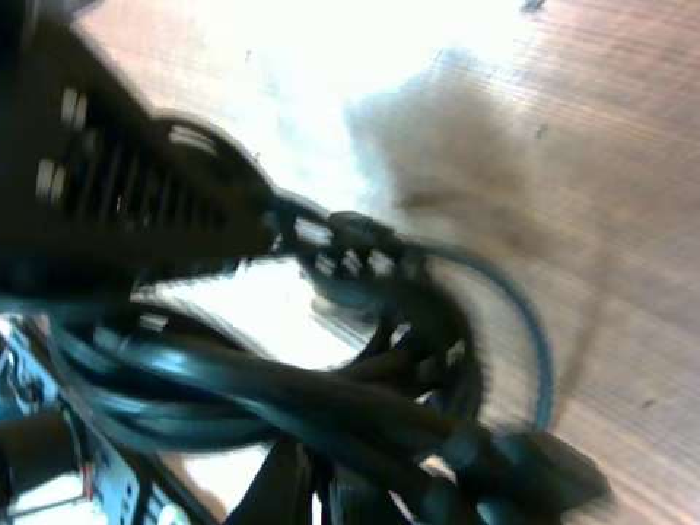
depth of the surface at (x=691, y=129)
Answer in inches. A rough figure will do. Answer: 7 inches.
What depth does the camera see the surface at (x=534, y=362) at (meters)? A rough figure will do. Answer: 0.21 meters.
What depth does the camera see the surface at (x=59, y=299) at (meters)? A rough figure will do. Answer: 0.10 meters.
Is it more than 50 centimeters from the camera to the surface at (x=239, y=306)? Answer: No.
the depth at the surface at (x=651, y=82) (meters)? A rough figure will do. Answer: 0.18 meters.
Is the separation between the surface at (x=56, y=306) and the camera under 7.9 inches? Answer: Yes.
